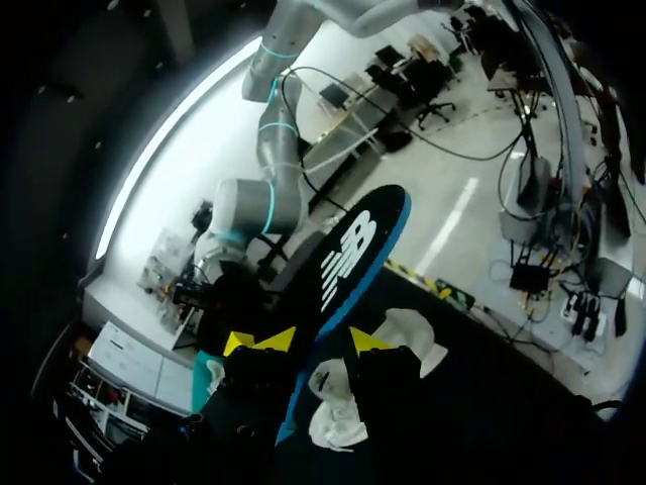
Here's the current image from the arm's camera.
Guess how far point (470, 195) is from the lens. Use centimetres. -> 124.6
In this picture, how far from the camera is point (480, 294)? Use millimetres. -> 795
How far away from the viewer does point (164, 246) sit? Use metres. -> 2.398
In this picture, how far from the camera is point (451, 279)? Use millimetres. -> 1057
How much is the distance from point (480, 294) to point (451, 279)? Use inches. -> 10.4
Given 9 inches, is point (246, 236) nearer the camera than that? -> no
